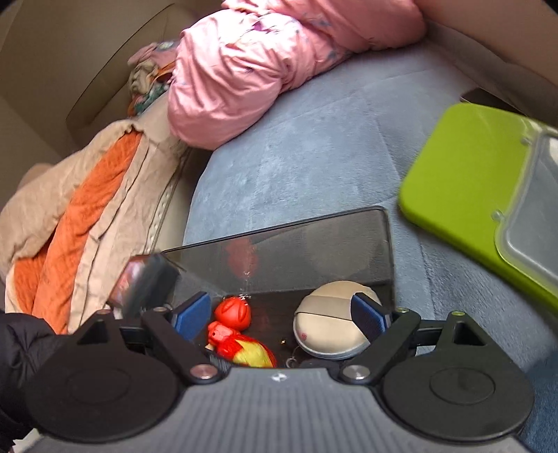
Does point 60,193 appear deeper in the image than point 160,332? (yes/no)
yes

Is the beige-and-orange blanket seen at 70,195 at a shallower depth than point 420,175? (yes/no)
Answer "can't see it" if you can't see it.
no

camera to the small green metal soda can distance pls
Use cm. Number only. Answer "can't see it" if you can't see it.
can't see it

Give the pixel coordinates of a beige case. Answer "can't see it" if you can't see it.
331,324

